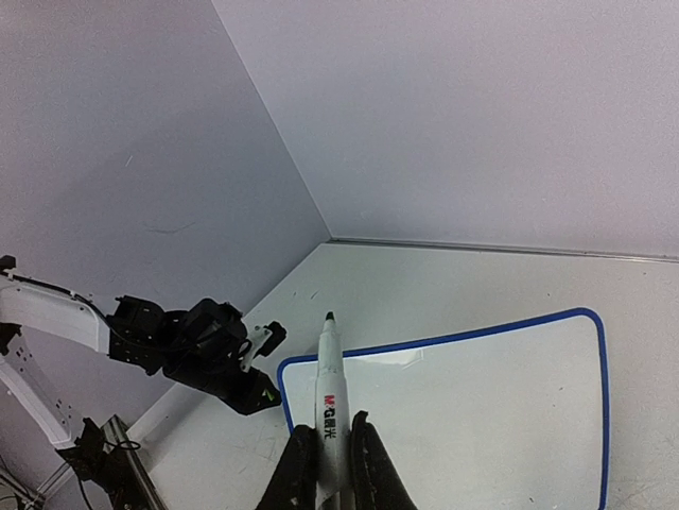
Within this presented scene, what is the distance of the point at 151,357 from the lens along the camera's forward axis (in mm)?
406

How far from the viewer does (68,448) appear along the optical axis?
0.422 meters

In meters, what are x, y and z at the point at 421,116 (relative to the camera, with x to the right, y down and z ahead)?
(0.166, -0.258, 0.627)

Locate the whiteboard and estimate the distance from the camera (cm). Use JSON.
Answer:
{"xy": [467, 404], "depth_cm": 27.1}

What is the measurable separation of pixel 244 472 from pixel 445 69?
0.711 metres

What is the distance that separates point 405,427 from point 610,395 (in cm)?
26.7

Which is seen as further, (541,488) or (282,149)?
(282,149)

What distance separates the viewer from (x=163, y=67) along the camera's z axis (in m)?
0.702

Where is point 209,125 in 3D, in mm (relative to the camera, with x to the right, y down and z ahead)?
(-290, -310, 799)

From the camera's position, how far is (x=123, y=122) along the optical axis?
659 mm

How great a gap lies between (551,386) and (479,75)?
473 millimetres

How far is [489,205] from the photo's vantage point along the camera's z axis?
64.8cm

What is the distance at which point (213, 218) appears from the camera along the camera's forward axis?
83.1 cm

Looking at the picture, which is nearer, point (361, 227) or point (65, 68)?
point (65, 68)

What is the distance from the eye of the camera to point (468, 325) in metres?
0.536

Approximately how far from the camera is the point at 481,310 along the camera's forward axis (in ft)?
1.801

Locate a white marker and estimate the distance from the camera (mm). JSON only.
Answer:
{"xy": [331, 388], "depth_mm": 99}

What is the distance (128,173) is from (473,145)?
2.255 feet
